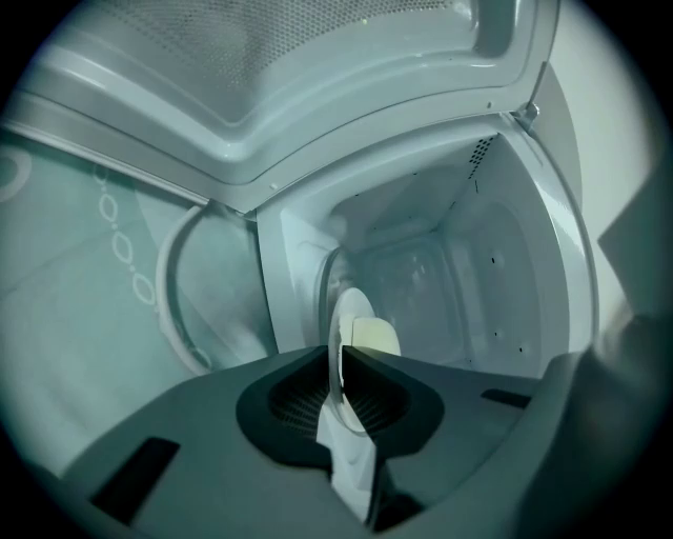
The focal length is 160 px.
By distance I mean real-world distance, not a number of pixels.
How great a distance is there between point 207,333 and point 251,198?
0.340 ft

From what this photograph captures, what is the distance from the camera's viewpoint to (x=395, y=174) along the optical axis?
0.337 feet

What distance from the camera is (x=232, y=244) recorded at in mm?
124

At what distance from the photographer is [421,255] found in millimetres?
294

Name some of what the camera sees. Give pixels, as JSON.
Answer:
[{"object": "white dish", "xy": [352, 311]}]

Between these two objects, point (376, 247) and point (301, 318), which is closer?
point (301, 318)

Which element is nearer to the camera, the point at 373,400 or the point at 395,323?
the point at 373,400

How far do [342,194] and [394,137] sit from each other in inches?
2.17

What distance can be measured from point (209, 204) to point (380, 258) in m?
0.296

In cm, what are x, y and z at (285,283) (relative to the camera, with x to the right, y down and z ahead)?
(-3.9, 1.1, 12.1)

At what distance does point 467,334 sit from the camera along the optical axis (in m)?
0.237

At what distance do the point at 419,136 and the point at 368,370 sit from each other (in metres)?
0.143

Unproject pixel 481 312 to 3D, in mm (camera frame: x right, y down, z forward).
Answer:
(232, 68, 197)

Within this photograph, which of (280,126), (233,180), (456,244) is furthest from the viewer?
(456,244)

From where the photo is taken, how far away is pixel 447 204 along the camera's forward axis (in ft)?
0.570

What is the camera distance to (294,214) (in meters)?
0.128

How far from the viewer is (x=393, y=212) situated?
197mm

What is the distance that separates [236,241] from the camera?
127mm
